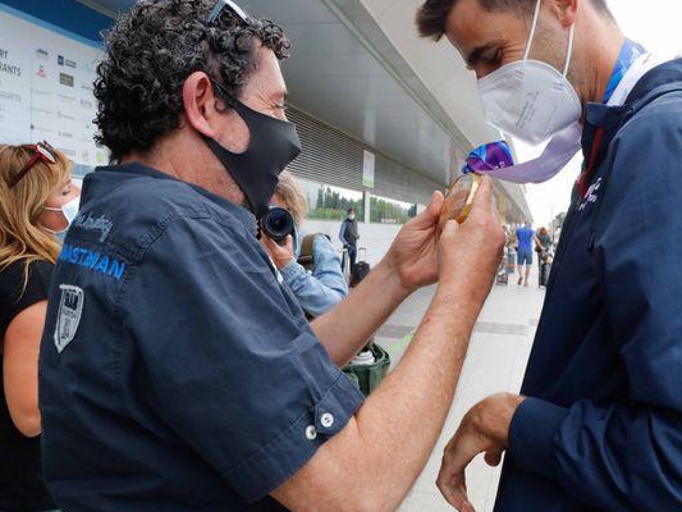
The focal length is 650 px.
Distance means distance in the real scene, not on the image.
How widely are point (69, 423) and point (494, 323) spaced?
10055 millimetres

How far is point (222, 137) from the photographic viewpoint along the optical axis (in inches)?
52.3

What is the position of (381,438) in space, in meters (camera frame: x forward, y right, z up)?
(1.06, 0.07, -0.29)

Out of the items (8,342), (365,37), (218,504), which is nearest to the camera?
(218,504)

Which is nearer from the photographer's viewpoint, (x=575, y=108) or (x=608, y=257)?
(x=608, y=257)

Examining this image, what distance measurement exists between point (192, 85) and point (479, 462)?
3966 mm

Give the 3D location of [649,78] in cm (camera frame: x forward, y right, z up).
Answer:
(114, 56, 32)

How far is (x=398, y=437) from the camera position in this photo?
3.52ft

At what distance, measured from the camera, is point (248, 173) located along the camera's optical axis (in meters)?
1.37

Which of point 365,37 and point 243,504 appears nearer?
point 243,504

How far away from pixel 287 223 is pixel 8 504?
189 cm

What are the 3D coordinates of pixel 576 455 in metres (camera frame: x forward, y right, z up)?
(0.99, 0.36, -0.30)

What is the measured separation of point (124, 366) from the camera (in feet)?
3.41

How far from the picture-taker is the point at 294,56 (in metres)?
9.38

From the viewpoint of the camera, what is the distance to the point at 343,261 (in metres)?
11.9

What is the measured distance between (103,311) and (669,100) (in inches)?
37.9

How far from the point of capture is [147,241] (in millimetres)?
1038

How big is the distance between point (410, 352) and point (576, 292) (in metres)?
0.31

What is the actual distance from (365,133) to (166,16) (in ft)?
53.7

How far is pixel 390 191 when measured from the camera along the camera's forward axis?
23.8 m

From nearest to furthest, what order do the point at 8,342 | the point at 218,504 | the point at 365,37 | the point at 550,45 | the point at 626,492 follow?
the point at 626,492 → the point at 218,504 → the point at 550,45 → the point at 8,342 → the point at 365,37

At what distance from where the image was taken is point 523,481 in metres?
1.14

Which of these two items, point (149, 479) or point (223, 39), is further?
point (223, 39)
